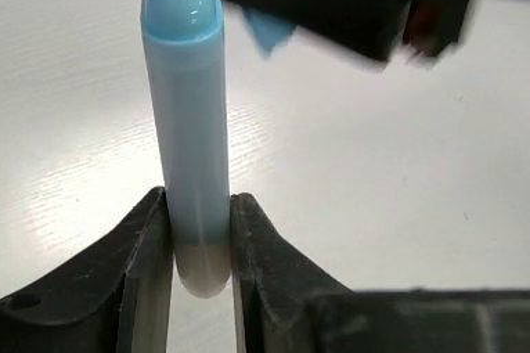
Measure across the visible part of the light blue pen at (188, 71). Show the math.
True span: about 1.3 cm
Edges: (148, 73), (223, 71)
Span in the image = sqrt((223 - 148)^2 + (73 - 71)^2) = 75 px
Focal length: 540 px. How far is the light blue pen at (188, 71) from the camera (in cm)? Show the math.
Distance from the camera = focal length * true span / span in the image = 540 * 1.3 / 75 = 9.4 cm
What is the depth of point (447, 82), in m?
0.541
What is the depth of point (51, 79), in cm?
41.2
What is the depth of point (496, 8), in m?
0.616
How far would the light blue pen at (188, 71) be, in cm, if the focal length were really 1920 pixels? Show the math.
Distance from the camera = focal length * true span / span in the image = 1920 * 1.3 / 75 = 33.3 cm
